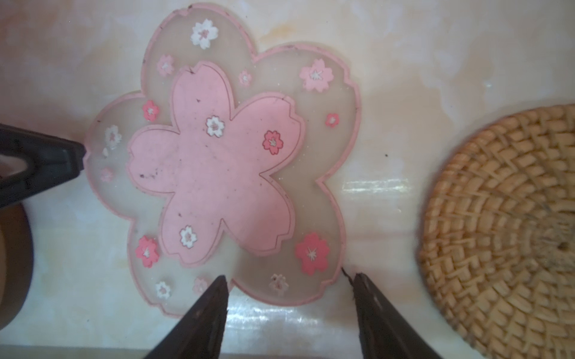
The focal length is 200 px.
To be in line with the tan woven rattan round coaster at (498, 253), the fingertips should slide 8.8cm right.
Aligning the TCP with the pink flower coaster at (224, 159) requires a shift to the left.
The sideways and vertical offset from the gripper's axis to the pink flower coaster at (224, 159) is 3.3cm left and 4.6cm up.
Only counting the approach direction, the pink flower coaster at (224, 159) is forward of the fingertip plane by 3.6cm.
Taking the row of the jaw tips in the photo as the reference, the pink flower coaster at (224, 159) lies above it.
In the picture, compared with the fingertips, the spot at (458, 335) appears lower.
